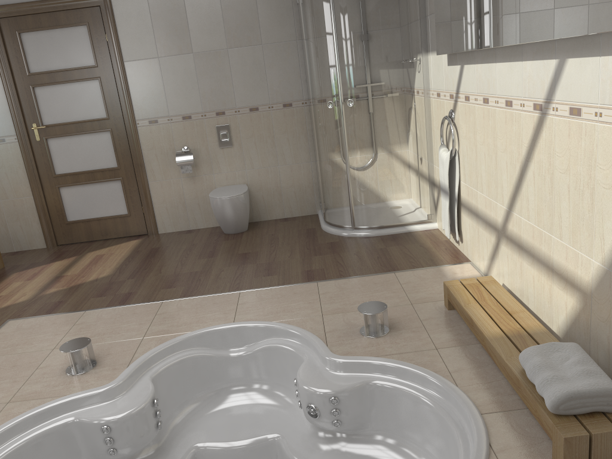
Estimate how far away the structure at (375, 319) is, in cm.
267.8
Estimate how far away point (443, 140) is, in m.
3.463
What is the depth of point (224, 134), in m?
4.801
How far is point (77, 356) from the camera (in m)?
2.607
